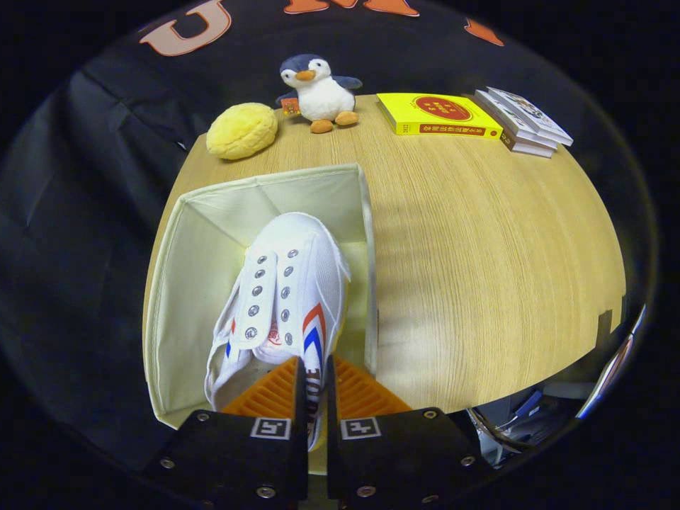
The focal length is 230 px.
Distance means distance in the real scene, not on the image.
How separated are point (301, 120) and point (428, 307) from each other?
545 mm

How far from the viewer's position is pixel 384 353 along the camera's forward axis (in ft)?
0.941

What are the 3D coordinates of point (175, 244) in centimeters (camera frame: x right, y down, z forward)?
(-18.9, -1.7, 22.1)

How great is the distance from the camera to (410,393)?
0.259 metres

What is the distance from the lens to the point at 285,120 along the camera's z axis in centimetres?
49.2

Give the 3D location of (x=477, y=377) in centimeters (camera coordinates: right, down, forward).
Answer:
(20.6, 19.7, 24.9)

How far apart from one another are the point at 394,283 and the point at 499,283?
0.168 meters

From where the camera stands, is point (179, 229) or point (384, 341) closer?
point (179, 229)

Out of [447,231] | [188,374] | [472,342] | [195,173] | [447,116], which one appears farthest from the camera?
[195,173]

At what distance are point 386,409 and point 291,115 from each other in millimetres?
659

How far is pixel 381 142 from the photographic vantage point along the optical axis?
0.427m

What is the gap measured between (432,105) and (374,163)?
271 millimetres

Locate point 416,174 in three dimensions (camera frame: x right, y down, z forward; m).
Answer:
(0.141, -0.168, 0.387)

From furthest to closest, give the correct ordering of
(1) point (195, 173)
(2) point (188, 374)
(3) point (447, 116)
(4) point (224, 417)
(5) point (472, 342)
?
(1) point (195, 173)
(3) point (447, 116)
(5) point (472, 342)
(2) point (188, 374)
(4) point (224, 417)

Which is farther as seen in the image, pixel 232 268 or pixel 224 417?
pixel 232 268

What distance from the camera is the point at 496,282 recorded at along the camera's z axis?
0.966ft

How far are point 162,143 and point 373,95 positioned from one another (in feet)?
2.585

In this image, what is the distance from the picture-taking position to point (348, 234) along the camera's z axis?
31.0 cm

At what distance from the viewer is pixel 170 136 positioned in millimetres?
617

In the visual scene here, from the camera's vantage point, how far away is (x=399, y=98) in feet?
1.438

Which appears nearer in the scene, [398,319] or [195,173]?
[398,319]

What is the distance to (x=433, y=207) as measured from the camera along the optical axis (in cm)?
35.7

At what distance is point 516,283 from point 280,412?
372mm
